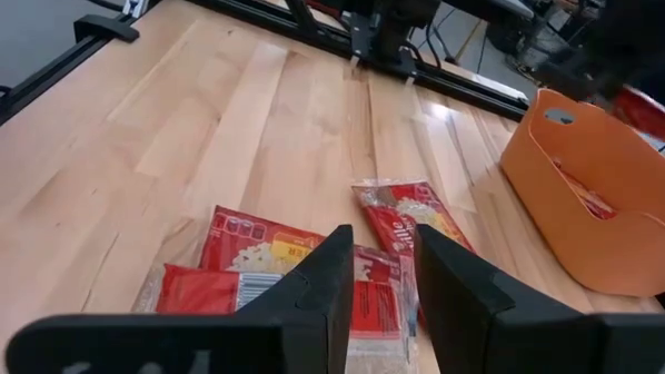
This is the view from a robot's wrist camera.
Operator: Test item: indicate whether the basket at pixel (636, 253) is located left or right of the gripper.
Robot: Right.
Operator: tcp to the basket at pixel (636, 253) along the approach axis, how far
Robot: ~0.218 m.
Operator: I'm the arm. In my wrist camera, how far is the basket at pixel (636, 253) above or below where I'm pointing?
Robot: Down by 0.146 m.
